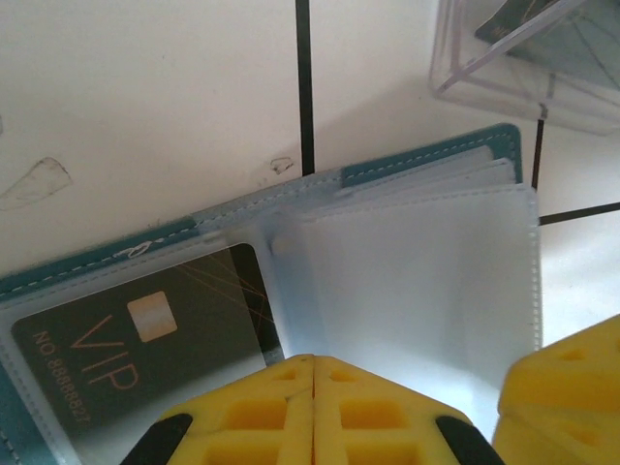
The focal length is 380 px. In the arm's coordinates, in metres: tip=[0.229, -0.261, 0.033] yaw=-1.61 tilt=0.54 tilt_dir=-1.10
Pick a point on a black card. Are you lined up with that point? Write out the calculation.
Black card: pixel (146, 333)
Spot straight below the gripper: (289, 349)
Gap right in the picture ≈ -0.035 m
Gap up in the picture ≈ 0.012 m
Picture right, in the arm's axes = (cos(yaw), sin(yaw)) = (cos(-1.61), sin(-1.61)) = (-0.039, -0.999)
Picture up, in the arm's axes = (-sin(yaw), cos(yaw)) = (0.999, -0.039)
Move = gap right × picture right + gap up × picture up = -0.035 × (-0.039, -0.999) + 0.012 × (0.999, -0.039) = (0.013, 0.034) m
Goal = tip + move = (0.229, -0.261) + (0.013, 0.034) = (0.242, -0.227) m
Length of the move = √(0.013² + 0.034²) = 0.036 m
Lined up (within 0.02 m)? 0.036 ≥ 0.02, so no
